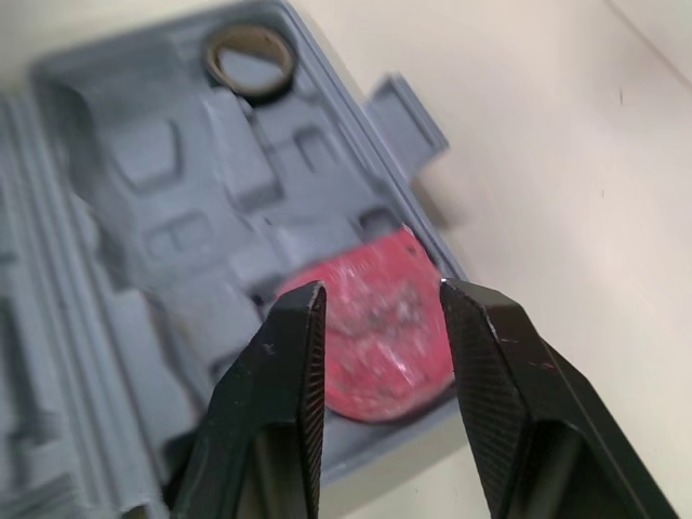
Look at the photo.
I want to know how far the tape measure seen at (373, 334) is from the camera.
5.7 in
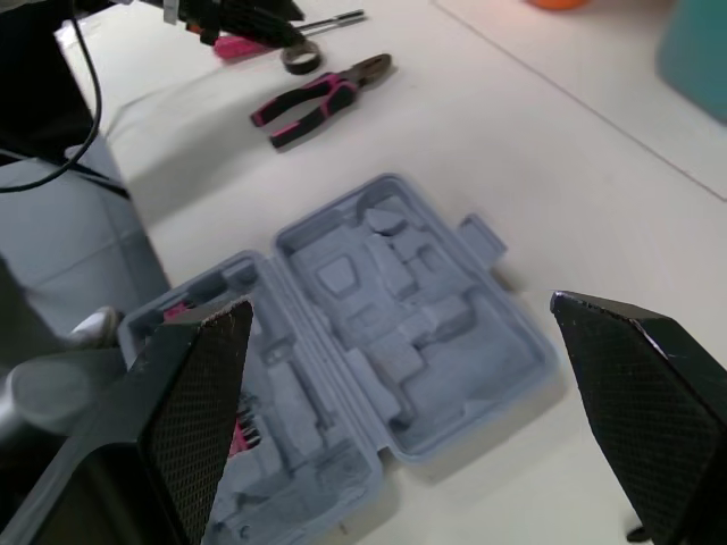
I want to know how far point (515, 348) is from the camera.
11.6 in
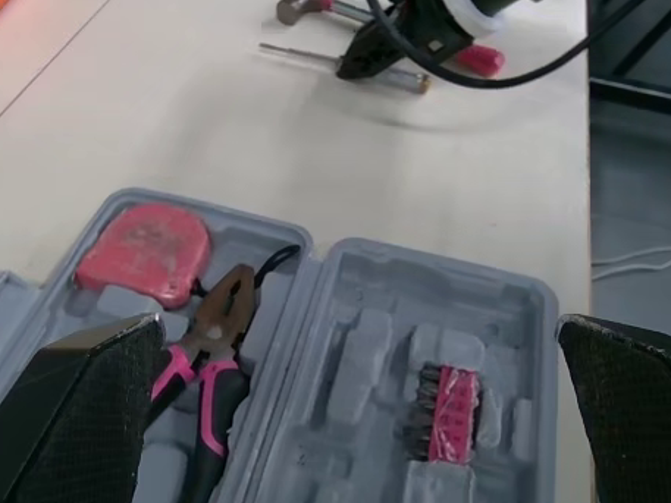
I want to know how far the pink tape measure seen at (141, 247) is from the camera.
11.7 in
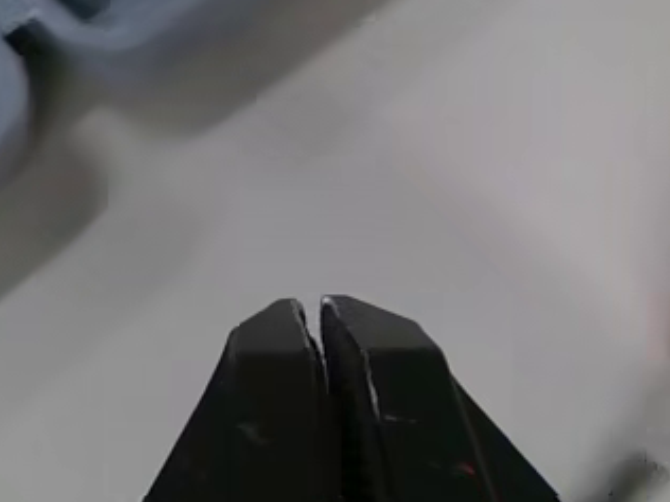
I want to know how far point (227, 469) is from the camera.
2.6 in
